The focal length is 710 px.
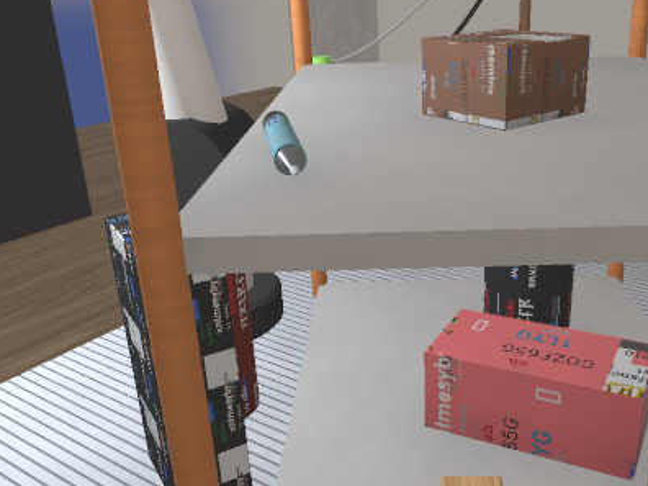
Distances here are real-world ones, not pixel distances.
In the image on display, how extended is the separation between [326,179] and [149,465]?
0.287m

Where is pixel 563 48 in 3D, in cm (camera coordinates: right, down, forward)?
(12.7, -10.3, 36.9)

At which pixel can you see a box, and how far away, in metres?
(504, 77), 0.351 metres

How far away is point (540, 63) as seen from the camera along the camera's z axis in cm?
36.1

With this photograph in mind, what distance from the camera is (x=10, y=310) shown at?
8.063ft

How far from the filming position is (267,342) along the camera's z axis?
636 millimetres

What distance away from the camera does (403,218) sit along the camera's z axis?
9.60 inches

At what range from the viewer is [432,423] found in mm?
476

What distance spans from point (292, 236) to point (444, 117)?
0.189 meters

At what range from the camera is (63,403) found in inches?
22.46

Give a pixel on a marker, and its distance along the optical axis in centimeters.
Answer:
[283,144], 29.7 centimeters

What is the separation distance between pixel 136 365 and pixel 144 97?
27.2 cm

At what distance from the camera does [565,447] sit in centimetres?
42.9

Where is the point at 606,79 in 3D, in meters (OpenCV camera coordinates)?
(0.204, -0.118, 0.499)

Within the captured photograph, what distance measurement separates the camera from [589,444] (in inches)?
16.49
